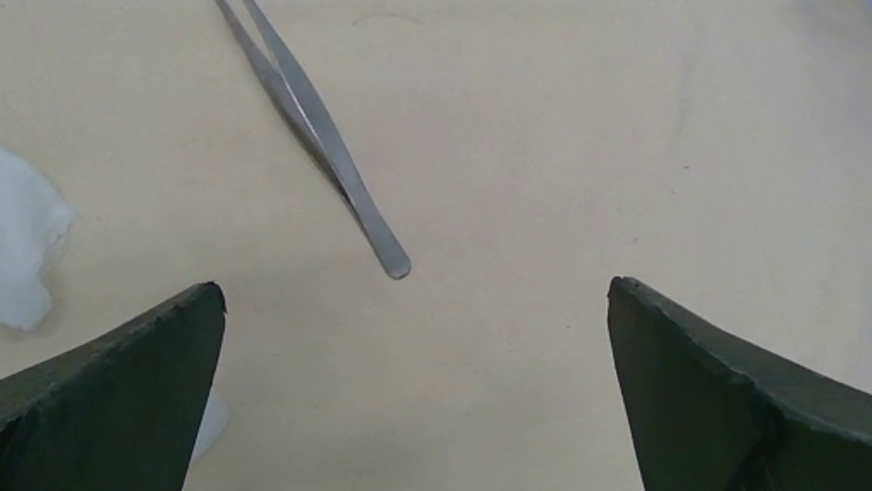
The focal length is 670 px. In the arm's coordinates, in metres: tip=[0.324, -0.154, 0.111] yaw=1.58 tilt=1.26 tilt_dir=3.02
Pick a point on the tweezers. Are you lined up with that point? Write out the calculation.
Tweezers: pixel (284, 81)
Spot straight below the gripper: (321, 353)
Gap right in the picture ~ -0.022 m
Gap up in the picture ~ 0.100 m
Picture right, in the arm's axes = (cos(yaw), sin(yaw)) = (cos(1.58), sin(1.58)) = (-0.009, 1.000)
Picture up, in the arm's axes = (-sin(yaw), cos(yaw)) = (-1.000, -0.009)
Move = gap right * picture right + gap up * picture up = -0.022 * (-0.009, 1.000) + 0.100 * (-1.000, -0.009) = (-0.100, -0.023) m
New position = tip + move = (0.324, -0.154) + (-0.100, -0.023) = (0.224, -0.177) m
Distance to move = sqrt((-0.100)**2 + (-0.023)**2) = 0.103 m
Lined up (within 0.02 m)? 0.103 >= 0.02, so no
